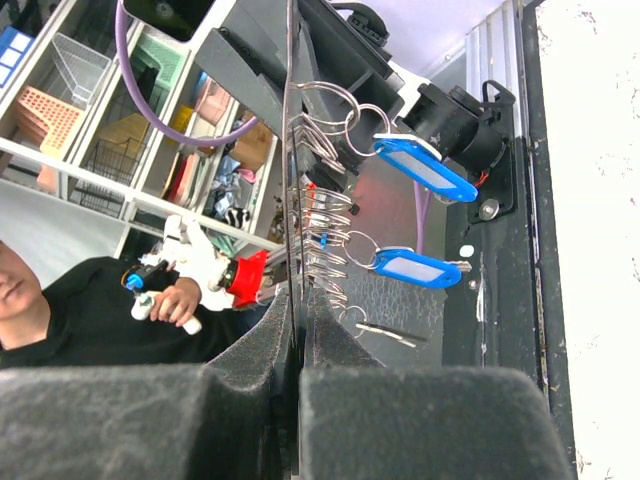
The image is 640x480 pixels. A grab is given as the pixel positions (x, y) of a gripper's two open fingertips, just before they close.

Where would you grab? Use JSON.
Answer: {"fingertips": [[387, 342], [393, 322]]}

